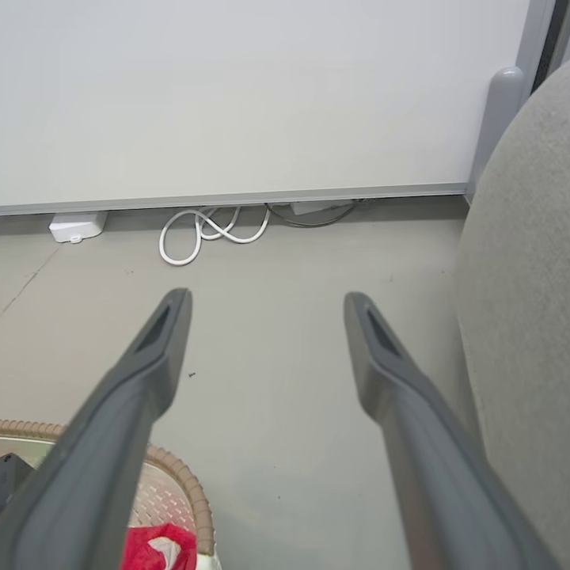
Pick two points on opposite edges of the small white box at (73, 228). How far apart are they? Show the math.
Real size ≈ 10.0 cm
Edges: (49, 229), (104, 227)
Size in pixels = √((104 - 49)² + (229 - 227)²) = 55 px
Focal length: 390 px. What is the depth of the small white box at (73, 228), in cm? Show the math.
Distance = focal length × real size / size in pixels = 390 × 10.0 / 55 = 70.9 cm
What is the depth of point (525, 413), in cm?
20.6
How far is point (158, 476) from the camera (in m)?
0.264
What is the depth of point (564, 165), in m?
0.201
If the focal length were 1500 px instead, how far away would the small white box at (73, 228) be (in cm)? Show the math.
Distance = focal length × real size / size in pixels = 1500 × 10.0 / 55 = 272.7 cm
